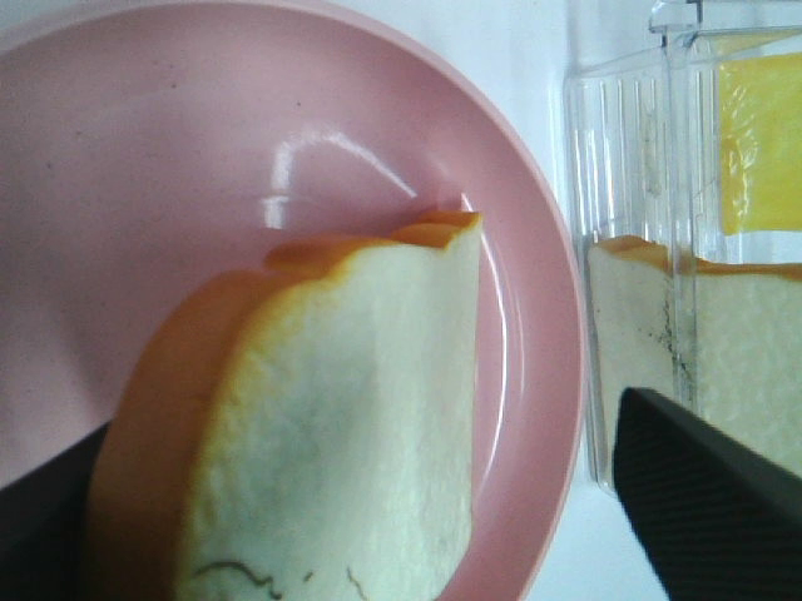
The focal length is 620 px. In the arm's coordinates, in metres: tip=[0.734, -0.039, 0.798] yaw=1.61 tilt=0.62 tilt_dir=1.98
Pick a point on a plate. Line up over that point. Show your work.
Plate: pixel (182, 137)
Spot straight below the gripper: (269, 356)
Offset right in the image ≈ -0.022 m
Offset up in the image ≈ 0.059 m
Image right, in the arm's axes = (cos(yaw), sin(yaw)) = (cos(1.61), sin(1.61)) = (-0.039, 0.999)
Image up, in the arm's axes = (-sin(yaw), cos(yaw)) = (-0.999, -0.039)
Move = offset right · image right + offset up · image up = -0.022 · (-0.039, 0.999) + 0.059 · (-0.999, -0.039) = (-0.058, -0.024) m
New position = tip + move = (0.734, -0.039) + (-0.058, -0.024) = (0.676, -0.063) m
Length of the move = √((-0.058)² + (-0.024)²) = 0.063 m
Already lined up (within 0.02 m)? 0.063 ≥ 0.02, so no
